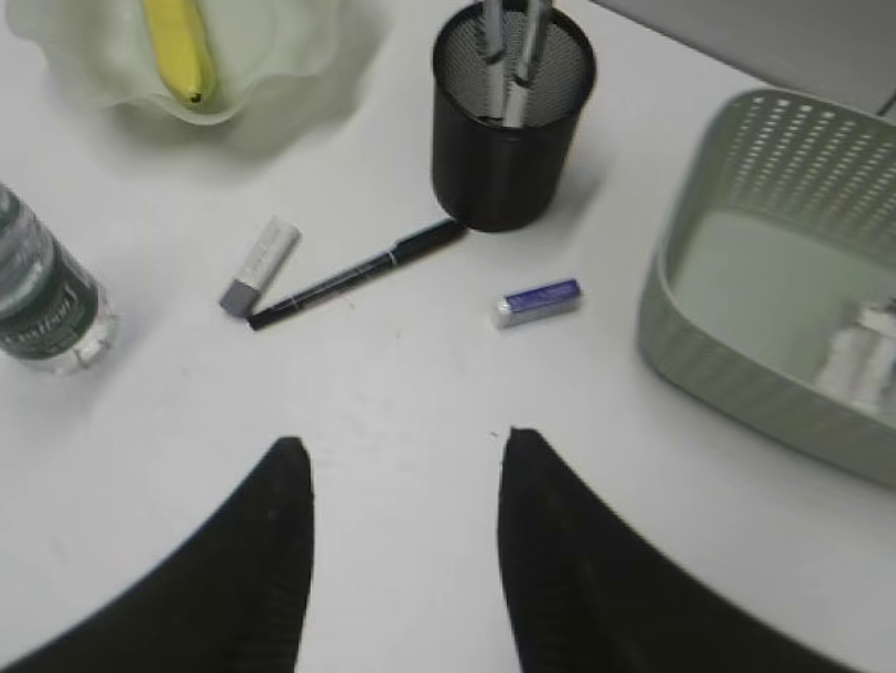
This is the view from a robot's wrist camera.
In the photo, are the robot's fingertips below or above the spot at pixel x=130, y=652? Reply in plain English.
In the photo, the robot's fingertips are above the spot at pixel x=130, y=652.
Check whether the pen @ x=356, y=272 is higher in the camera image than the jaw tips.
Yes.
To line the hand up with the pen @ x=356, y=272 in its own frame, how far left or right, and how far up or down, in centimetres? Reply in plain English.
Aligning the claw with the pen @ x=356, y=272 in the gripper frame takes 2.4 cm to the left and 6.9 cm down.
